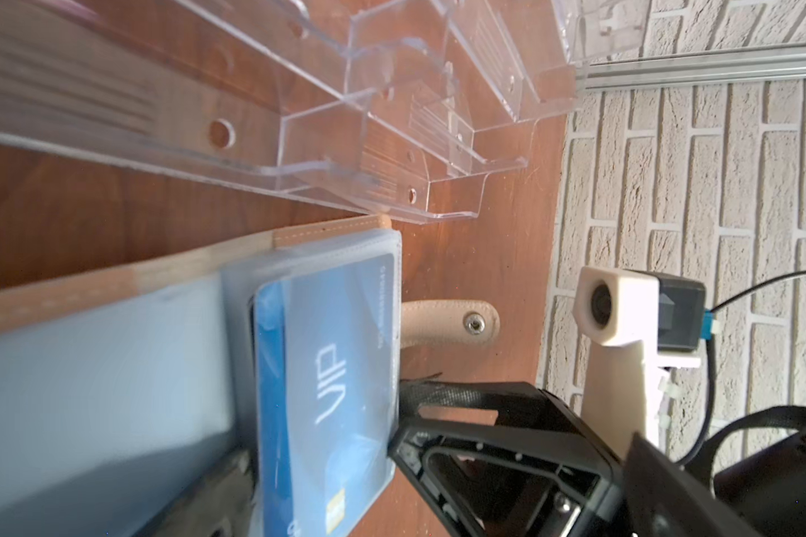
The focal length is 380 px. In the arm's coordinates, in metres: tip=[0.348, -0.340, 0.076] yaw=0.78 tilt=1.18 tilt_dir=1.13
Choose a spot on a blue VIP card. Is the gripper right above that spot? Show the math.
Blue VIP card: at (326, 364)
Where the gripper would land: (335, 419)
Gap right in the picture: about -0.003 m
Gap up in the picture: about 0.017 m
Picture right, in the arm's axes = (cos(yaw), sin(yaw)) = (cos(0.78), sin(0.78)) = (0.711, 0.703)
Picture up, in the arm's axes = (-sin(yaw), cos(yaw)) = (-0.703, 0.711)
Move = gap right * picture right + gap up * picture up = -0.003 * (0.711, 0.703) + 0.017 * (-0.703, 0.711) = (-0.014, 0.010) m
New position = tip + move = (0.348, -0.340) + (-0.014, 0.010) = (0.334, -0.330) m
Length of the move = sqrt((-0.014)^2 + 0.010^2) = 0.017 m
Lined up (within 0.02 m)? 0.017 < 0.02, so yes
